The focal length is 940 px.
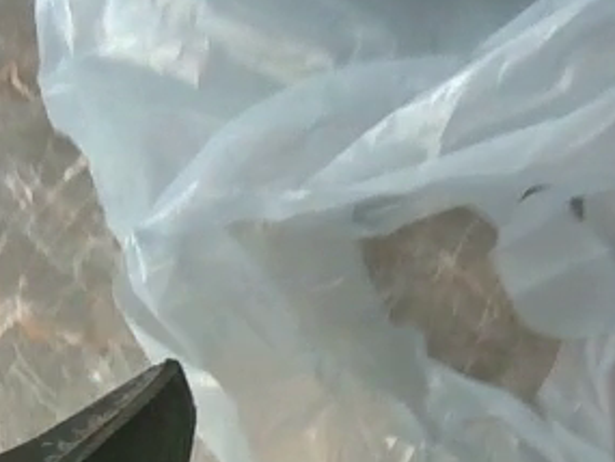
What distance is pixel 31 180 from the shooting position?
30.1 cm

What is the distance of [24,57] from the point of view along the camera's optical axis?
31.8 cm

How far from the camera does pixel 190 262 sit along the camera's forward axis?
18.3cm

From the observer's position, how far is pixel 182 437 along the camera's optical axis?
144 millimetres

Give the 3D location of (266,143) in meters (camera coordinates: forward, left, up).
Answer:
(0.178, 0.007, 0.016)

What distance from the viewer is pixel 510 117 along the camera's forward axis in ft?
0.54

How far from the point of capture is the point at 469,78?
16.1cm

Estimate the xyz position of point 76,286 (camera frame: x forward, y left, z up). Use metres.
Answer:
(0.282, 0.066, -0.016)

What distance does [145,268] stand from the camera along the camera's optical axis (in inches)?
7.15

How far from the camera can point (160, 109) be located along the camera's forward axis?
0.653 feet

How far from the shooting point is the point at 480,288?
0.781 feet

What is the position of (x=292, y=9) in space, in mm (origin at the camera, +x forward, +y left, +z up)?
(196, 2, 45)
